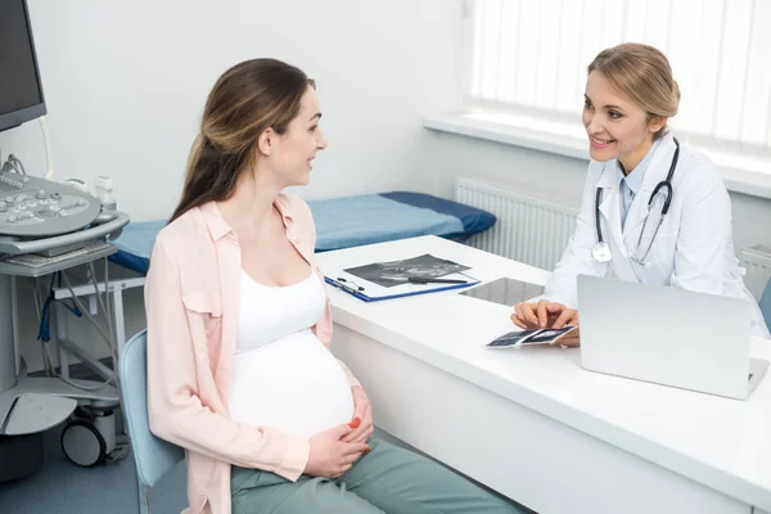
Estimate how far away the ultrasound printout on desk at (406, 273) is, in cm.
214.8
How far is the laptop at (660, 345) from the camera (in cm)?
148.2
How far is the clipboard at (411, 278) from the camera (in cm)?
208.2
